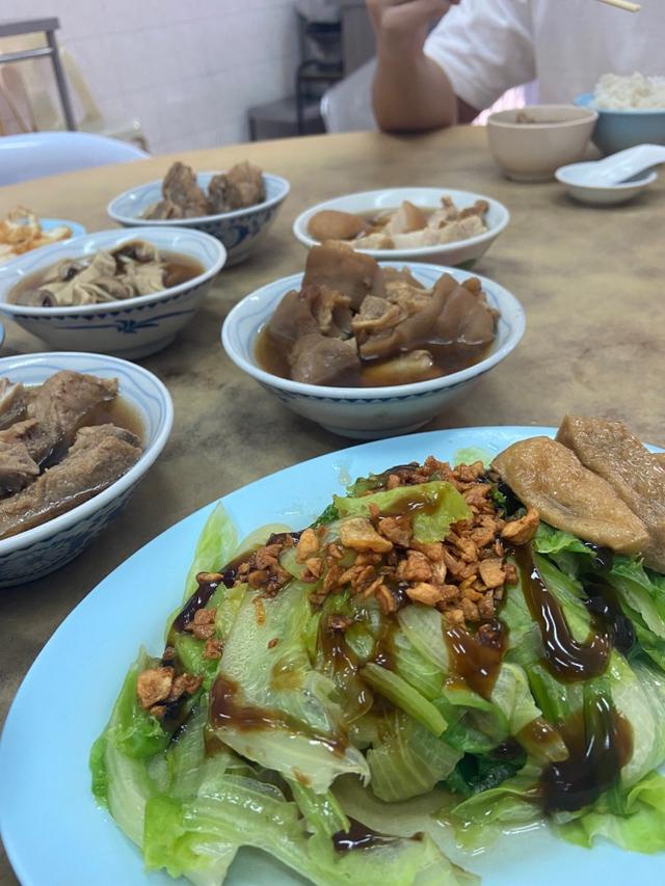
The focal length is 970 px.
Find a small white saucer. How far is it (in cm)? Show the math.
Position in the image: (603, 191)
Endpoints: (556, 179), (647, 187)
Size in pixels = √((647 - 556)² + (187 - 179)²) = 91 px
Real size ≈ 7.7 cm
Distance = focal length · real size / size in pixels = 970 · 7.7 / 91 = 82.1 cm
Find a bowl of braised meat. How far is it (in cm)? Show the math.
Position in the image: (371, 339)
Endpoints: (223, 345), (523, 332)
Size in pixels = √((523 - 223)² + (345 - 332)²) = 300 px
Real size ≈ 16.4 cm
Distance = focal length · real size / size in pixels = 970 · 16.4 / 300 = 53.0 cm
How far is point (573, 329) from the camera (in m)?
0.63
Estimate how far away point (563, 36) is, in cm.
105.7
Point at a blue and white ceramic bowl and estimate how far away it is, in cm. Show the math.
Position in the image: (367, 401)
Endpoints: (240, 368), (512, 349)
Size in pixels = √((512 - 240)² + (368 - 349)²) = 273 px
Real size ≈ 14.0 cm
Distance = focal length · real size / size in pixels = 970 · 14.0 / 273 = 49.7 cm
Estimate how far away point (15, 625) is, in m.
0.44
